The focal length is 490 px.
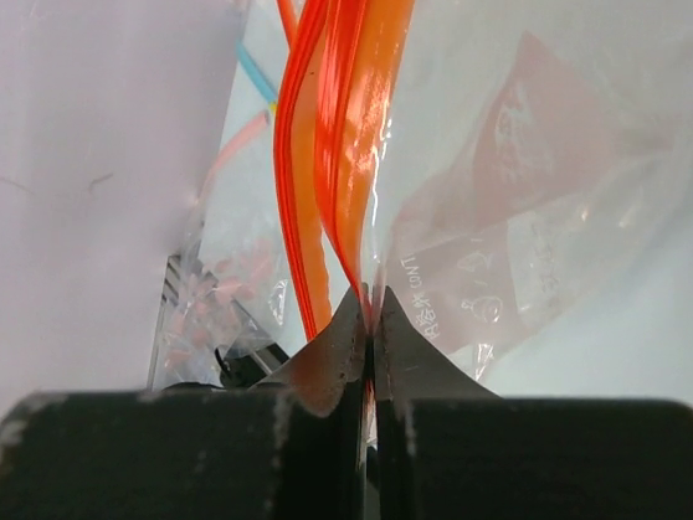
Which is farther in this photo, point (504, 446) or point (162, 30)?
point (162, 30)

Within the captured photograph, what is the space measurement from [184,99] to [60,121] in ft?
0.494

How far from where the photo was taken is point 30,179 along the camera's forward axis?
0.570 metres

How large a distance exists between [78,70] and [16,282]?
275mm

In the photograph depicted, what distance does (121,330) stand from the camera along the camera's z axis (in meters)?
0.741

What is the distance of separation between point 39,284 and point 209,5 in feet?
1.381

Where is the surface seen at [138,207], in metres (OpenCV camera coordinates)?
(-0.286, -0.074, 0.670)

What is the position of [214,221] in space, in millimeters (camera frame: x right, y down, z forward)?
(-189, -57, 695)

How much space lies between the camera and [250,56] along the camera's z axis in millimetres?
619

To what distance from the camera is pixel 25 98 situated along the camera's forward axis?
53.2cm

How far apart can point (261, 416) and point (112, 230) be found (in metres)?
0.696

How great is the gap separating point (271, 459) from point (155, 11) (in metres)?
0.657

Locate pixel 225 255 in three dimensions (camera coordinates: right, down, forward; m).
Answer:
(-0.167, -0.009, 0.670)

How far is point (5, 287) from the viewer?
60.6cm

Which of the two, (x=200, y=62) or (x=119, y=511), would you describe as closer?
(x=119, y=511)

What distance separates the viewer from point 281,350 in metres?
0.571

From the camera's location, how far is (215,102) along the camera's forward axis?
0.670 meters

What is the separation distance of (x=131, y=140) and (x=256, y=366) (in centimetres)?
33.0

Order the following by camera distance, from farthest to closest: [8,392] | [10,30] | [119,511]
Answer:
[8,392], [10,30], [119,511]

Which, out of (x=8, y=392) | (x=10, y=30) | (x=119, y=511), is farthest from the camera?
(x=8, y=392)

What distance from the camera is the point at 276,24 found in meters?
0.569

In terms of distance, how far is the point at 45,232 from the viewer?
0.607 metres

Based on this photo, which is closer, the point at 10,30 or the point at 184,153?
the point at 10,30
